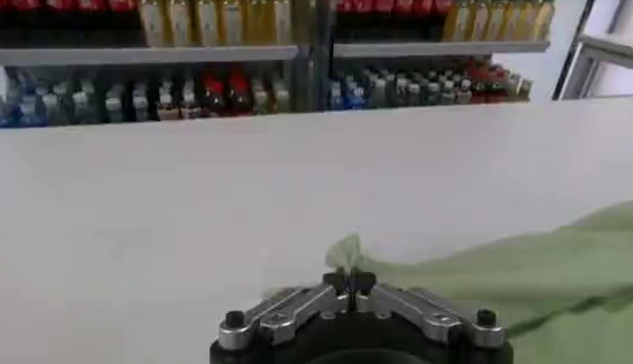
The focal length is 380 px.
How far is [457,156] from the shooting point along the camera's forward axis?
0.444 meters

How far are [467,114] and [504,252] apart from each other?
1.062ft

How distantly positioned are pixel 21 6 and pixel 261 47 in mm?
596

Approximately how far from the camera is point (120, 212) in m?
0.323

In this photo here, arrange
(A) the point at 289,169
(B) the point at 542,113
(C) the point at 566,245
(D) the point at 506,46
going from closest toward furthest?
(C) the point at 566,245
(A) the point at 289,169
(B) the point at 542,113
(D) the point at 506,46

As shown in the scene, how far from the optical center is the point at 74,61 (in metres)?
1.018

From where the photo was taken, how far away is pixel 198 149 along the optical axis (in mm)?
425

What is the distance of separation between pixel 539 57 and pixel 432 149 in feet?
7.118

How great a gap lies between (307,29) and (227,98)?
0.340 m

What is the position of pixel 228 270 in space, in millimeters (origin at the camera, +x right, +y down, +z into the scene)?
(-63, 63, 273)

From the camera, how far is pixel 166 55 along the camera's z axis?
107.0 centimetres

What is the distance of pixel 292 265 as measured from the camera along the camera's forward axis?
0.280 m

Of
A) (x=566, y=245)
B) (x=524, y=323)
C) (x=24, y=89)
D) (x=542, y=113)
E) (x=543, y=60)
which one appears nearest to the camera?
(x=524, y=323)

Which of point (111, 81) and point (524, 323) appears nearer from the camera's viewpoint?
point (524, 323)

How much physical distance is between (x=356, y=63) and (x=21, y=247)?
4.406 feet

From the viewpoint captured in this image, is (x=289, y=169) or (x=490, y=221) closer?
(x=490, y=221)

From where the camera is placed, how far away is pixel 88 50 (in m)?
1.003

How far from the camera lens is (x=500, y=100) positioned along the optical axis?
1480mm

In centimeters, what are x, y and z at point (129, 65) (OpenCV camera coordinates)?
(-62.7, -39.1, 128.5)

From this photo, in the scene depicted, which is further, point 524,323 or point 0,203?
point 0,203

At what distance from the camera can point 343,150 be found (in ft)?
1.446

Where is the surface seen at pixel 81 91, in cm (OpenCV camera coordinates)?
(-68.5, -26.3, 111.6)

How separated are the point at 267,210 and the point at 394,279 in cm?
13.0
